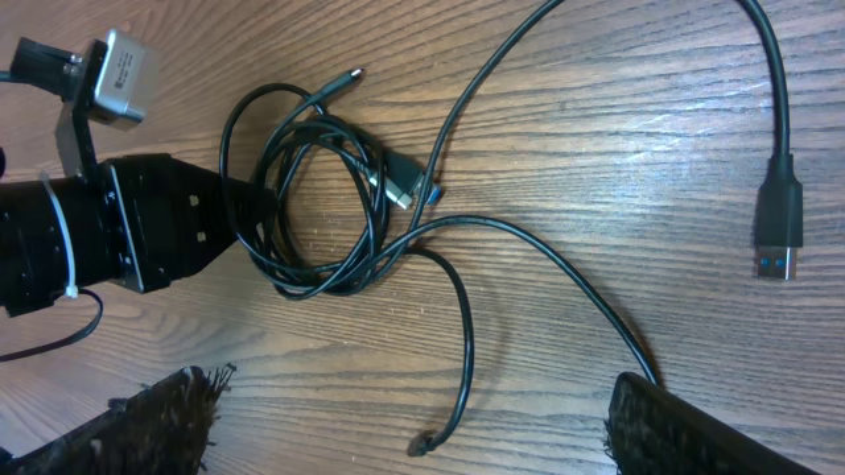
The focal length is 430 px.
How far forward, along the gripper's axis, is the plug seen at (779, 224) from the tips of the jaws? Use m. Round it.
The gripper's remaining advance to be level with the plug seen at (779, 224) is 0.09 metres.
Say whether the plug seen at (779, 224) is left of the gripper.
No.
